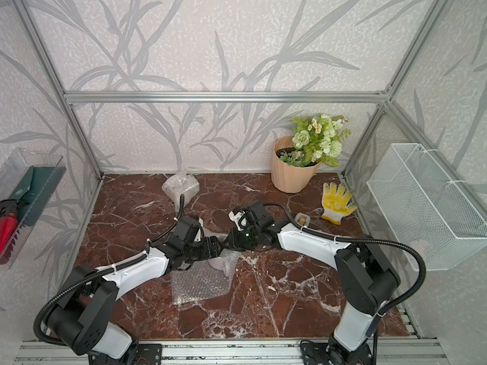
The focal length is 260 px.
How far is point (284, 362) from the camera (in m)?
0.749
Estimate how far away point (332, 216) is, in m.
1.068
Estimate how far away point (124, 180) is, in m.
1.213
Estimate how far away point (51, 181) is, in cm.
71.9
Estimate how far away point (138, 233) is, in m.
1.028
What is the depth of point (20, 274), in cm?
78.2
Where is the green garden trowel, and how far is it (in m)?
(33, 189), 0.735 m
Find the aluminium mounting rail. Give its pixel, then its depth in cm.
(266, 358), 76.5 cm
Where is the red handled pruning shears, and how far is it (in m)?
(3, 223), 0.620 m
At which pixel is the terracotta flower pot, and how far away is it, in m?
(282, 172), 1.051 m
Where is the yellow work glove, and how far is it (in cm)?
(334, 202), 111.5 cm
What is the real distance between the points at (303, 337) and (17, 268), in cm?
87.9
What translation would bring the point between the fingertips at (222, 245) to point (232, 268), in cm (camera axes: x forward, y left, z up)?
-5.1, -3.1, -6.5
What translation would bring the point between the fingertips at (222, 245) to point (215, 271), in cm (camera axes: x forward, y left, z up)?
1.8, 2.3, -9.7
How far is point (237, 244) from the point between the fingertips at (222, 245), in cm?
10.5
